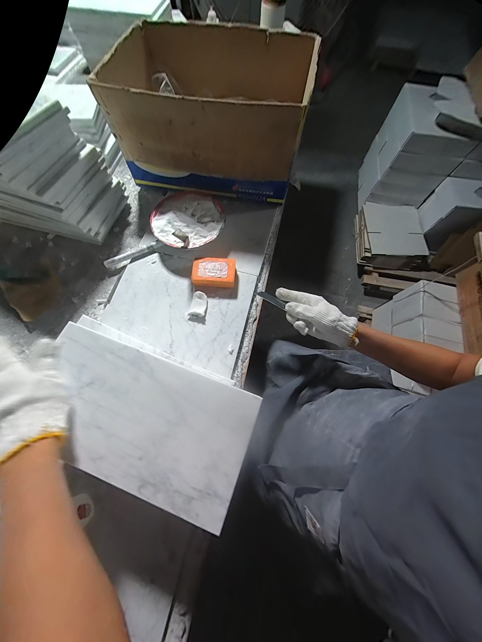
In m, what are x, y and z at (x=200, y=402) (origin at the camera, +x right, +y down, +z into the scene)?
(-0.053, 0.107, 0.268)

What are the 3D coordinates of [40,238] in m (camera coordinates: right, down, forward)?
(-0.512, -0.211, 0.520)

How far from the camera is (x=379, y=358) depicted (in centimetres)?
38.0

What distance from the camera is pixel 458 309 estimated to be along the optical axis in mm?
835

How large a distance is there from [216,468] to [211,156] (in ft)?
1.906

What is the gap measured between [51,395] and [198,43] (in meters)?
0.846

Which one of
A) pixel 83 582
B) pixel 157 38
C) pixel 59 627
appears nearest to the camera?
pixel 59 627

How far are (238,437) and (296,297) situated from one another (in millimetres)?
271

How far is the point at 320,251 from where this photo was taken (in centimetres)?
140.4

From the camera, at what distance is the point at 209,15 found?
88.6cm

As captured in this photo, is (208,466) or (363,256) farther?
(363,256)

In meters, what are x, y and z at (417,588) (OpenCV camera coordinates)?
(0.121, 0.185, 0.141)

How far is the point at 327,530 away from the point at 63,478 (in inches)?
13.56

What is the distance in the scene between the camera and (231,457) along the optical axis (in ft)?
0.813

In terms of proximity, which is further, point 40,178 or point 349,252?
point 349,252

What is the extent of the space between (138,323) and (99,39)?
44.44 inches

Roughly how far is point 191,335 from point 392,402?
379 millimetres

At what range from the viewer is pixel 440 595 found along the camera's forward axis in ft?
0.420

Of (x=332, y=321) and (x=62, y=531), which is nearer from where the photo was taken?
(x=62, y=531)

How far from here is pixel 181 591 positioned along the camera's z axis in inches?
12.29

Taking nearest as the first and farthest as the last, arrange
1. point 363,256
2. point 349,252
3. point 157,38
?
point 157,38
point 363,256
point 349,252

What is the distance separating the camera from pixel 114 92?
38.0cm

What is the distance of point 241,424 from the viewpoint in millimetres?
262
